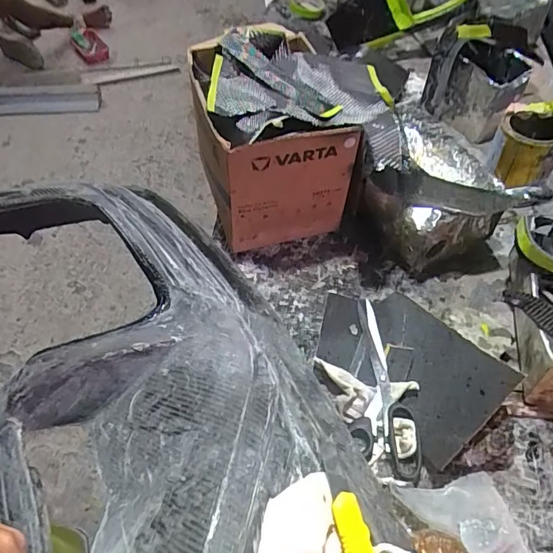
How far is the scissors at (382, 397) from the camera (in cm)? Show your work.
Edges: (357, 306), (420, 477)
Real size across the view ≈ 23.8 cm
Size in the image = sqrt((420 - 357)^2 + (477 - 306)^2) = 182 px
Focal length ≈ 470 px
Depth = focal length * real size / size in the image = 470 * 23.8 / 182 = 61.5 cm
